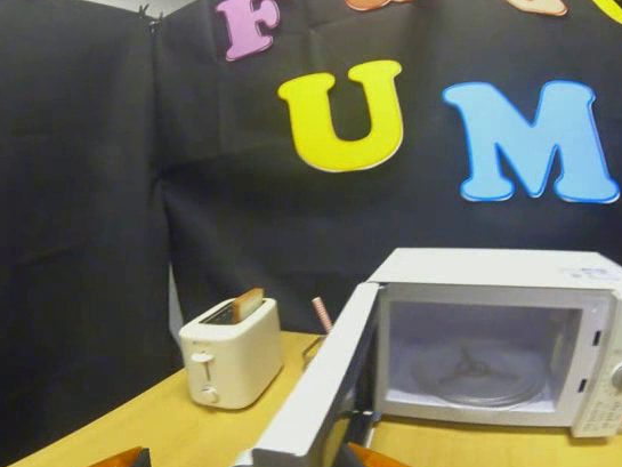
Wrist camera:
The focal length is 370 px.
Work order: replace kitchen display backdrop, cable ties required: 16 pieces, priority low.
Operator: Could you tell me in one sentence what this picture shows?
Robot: A white microwave with its door open and a white toaster holding a slice of bread sit on a wooden surface, in front of a black backdrop with colourful letters.
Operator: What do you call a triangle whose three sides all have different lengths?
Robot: A scalene triangle
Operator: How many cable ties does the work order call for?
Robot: The work order calls for 16 pieces.
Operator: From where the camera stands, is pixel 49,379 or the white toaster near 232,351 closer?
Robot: white toaster near 232,351
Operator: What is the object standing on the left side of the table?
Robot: A white toaster
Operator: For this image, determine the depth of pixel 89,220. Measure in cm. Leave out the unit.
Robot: 87.3
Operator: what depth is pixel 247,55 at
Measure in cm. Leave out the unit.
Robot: 97.4
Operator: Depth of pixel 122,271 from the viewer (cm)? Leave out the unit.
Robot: 95.2
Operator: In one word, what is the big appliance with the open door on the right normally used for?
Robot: Heating
